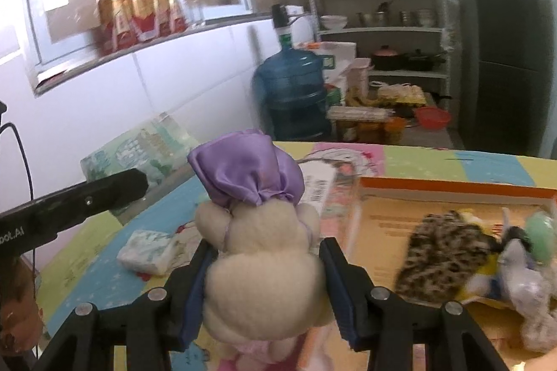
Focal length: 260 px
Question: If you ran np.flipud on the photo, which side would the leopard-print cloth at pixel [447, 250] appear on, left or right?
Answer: right

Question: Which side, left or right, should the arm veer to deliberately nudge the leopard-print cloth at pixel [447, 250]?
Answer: right

